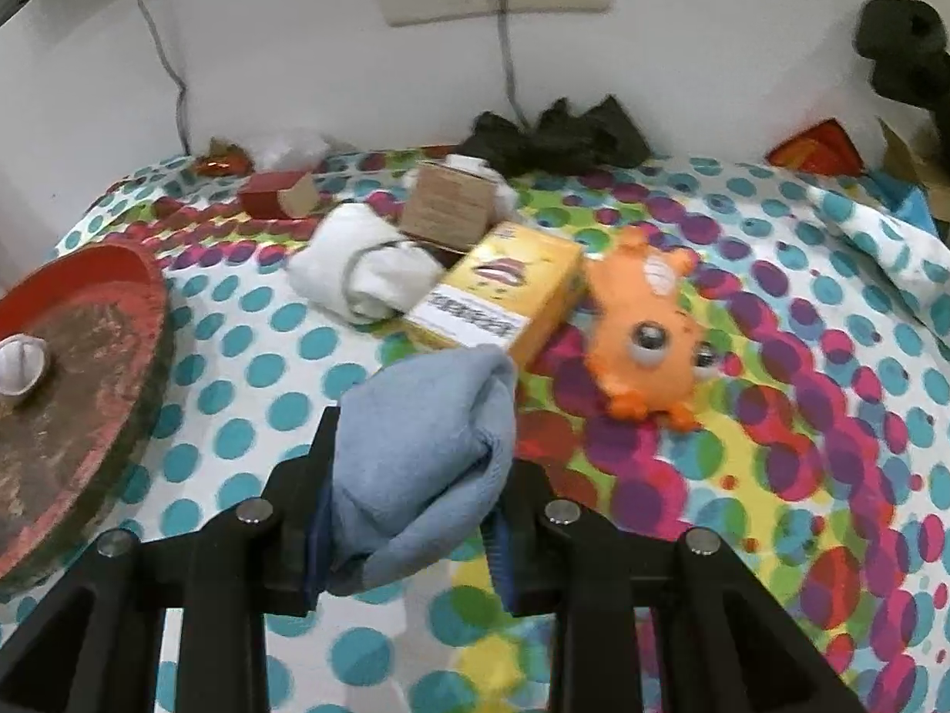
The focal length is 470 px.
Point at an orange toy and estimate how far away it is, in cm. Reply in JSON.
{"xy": [647, 358], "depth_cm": 15.5}
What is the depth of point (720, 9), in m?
0.230
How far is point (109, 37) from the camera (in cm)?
41.1
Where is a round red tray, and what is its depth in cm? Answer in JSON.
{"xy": [52, 462], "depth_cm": 23.0}
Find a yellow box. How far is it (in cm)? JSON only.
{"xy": [519, 280], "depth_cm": 21.6}
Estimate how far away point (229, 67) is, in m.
0.405
